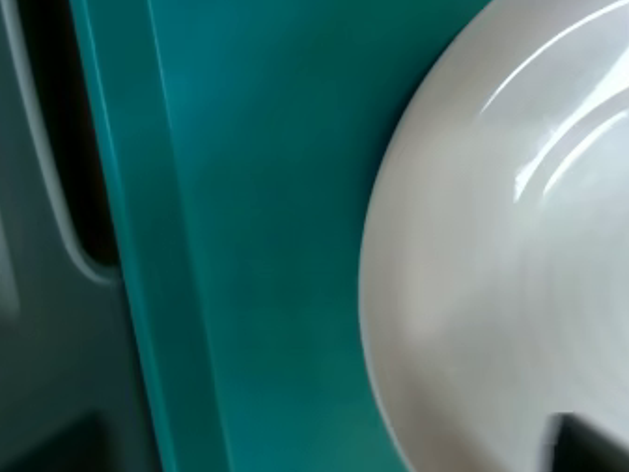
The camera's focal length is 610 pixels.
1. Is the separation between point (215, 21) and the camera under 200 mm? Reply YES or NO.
YES
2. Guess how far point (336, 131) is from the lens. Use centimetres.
approx. 17.0 cm
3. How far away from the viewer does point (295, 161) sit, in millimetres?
approx. 174 mm
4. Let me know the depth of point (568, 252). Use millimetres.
approx. 157 mm
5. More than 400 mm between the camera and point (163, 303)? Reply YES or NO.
NO
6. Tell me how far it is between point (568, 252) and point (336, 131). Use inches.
approx. 2.8 in
